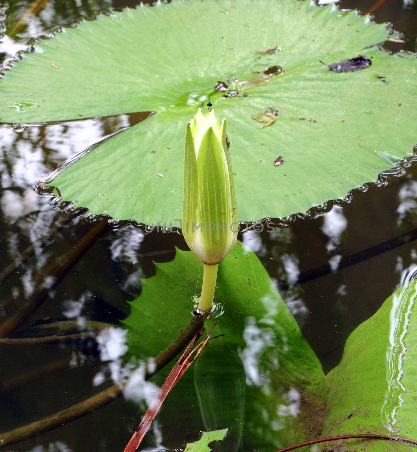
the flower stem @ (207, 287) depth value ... 35.0 cm.
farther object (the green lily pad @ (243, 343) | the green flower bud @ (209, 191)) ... The green lily pad.
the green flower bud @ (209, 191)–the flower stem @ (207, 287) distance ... 7.3 cm.
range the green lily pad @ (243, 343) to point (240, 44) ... 28.5 cm.
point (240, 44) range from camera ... 53.6 cm.
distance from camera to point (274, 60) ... 51.8 cm.
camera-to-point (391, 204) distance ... 46.2 cm.
